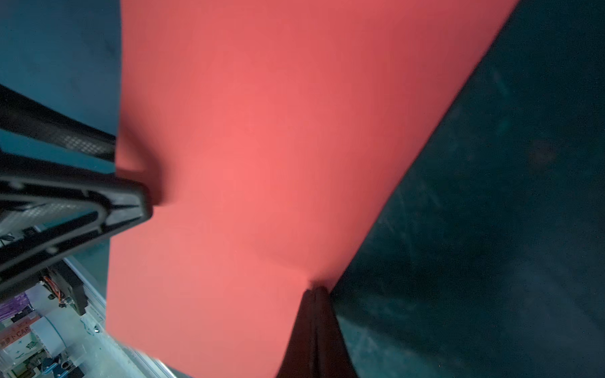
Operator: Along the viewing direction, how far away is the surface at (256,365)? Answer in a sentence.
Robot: Looking through the camera, the surface at (256,365) is about 5.2 inches away.
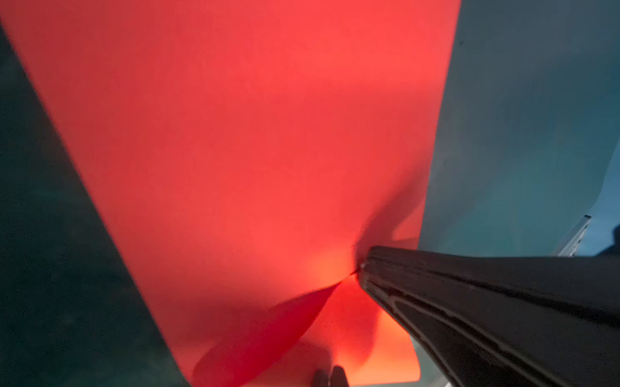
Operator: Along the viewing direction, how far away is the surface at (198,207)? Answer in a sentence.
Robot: Looking through the camera, the surface at (198,207) is about 2.4 inches away.
